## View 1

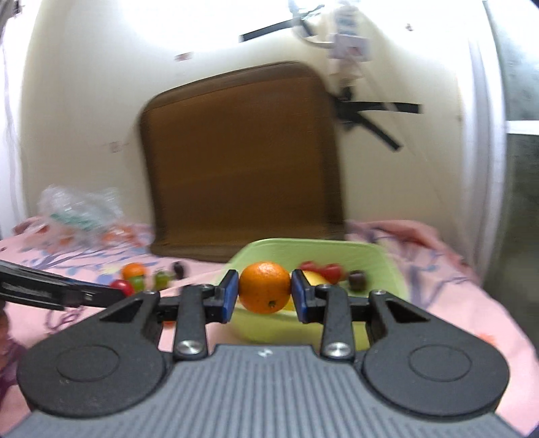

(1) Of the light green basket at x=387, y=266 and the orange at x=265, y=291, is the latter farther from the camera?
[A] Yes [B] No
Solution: [B] No
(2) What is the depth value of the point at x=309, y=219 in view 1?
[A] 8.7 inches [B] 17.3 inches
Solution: [B] 17.3 inches
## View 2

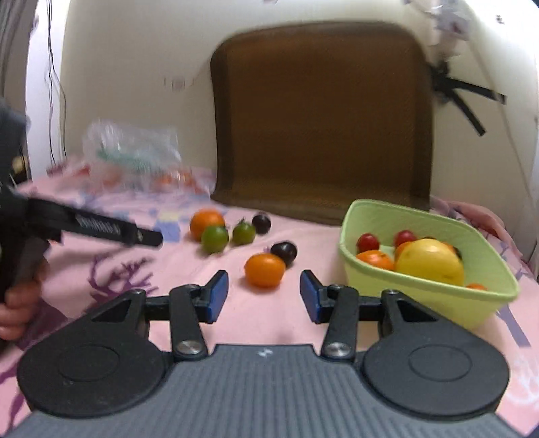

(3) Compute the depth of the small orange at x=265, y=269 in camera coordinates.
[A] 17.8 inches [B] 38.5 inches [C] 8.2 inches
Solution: [C] 8.2 inches
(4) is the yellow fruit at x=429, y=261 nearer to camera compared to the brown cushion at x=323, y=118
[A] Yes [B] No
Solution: [A] Yes
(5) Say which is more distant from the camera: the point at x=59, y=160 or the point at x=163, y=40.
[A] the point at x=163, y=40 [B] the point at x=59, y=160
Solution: [B] the point at x=59, y=160
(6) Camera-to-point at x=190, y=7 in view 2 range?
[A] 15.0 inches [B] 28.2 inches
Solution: [A] 15.0 inches
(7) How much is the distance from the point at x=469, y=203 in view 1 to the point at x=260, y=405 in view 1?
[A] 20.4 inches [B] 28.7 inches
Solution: [A] 20.4 inches
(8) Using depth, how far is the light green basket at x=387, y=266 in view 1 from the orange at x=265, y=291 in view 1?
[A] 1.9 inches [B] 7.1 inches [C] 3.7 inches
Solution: [B] 7.1 inches
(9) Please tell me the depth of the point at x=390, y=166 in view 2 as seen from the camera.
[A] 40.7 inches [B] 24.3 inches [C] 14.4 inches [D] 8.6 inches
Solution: [C] 14.4 inches
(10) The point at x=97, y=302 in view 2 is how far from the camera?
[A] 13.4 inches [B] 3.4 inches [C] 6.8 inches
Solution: [C] 6.8 inches
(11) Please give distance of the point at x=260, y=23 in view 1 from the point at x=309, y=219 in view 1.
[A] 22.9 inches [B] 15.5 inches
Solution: [B] 15.5 inches
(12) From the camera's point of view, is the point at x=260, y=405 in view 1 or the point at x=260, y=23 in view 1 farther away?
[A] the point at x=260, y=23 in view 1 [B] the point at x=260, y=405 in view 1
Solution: [A] the point at x=260, y=23 in view 1
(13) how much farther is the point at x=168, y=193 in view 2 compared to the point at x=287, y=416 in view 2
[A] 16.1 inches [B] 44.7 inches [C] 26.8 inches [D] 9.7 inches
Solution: [A] 16.1 inches
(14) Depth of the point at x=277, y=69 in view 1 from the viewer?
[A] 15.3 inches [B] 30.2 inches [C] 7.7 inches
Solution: [A] 15.3 inches
